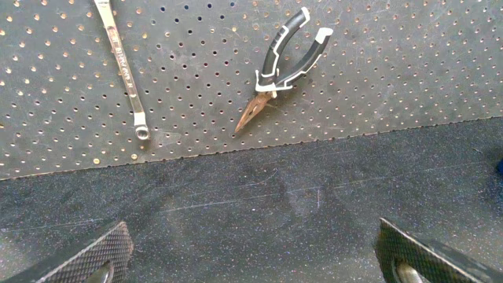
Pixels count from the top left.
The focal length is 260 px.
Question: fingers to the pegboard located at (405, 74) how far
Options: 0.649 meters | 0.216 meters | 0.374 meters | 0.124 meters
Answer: 0.374 meters

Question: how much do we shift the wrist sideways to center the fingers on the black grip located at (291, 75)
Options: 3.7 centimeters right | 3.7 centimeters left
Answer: 3.7 centimeters right

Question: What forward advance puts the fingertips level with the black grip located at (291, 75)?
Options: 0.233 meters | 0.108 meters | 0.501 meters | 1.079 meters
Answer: 0.233 meters

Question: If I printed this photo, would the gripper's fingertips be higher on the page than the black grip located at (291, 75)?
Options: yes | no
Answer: no

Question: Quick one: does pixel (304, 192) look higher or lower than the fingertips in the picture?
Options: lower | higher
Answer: higher

